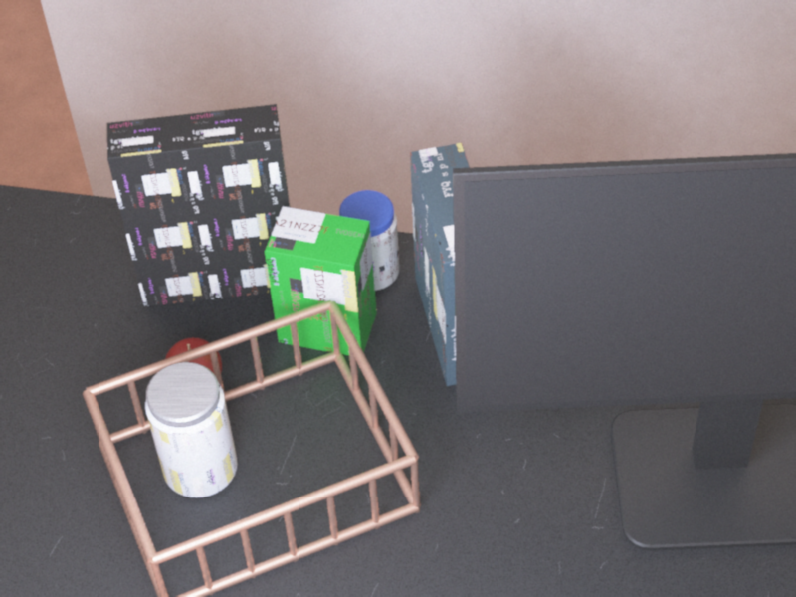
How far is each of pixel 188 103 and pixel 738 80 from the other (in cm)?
77.9

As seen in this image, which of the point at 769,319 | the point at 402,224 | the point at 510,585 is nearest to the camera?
the point at 769,319

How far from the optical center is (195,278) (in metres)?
1.876

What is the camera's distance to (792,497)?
67.08 inches

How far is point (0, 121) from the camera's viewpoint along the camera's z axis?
9.842ft

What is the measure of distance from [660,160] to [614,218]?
0.072 meters

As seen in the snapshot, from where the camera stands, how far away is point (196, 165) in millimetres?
1735

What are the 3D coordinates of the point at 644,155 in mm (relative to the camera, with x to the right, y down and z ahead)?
(341, -198, 2285)

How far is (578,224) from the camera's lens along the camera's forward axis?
140.5 cm

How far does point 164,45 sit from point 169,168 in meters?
0.603

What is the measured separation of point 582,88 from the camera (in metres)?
2.207

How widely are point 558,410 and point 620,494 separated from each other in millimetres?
127

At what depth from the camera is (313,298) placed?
5.849ft

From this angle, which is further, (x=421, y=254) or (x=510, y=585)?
(x=421, y=254)

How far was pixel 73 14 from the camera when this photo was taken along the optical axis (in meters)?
2.277

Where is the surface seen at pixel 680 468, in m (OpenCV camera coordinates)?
(0.296, 0.178, 1.731)

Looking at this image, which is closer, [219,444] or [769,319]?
[769,319]

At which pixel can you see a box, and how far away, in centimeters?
(199,200), 177.7 centimeters
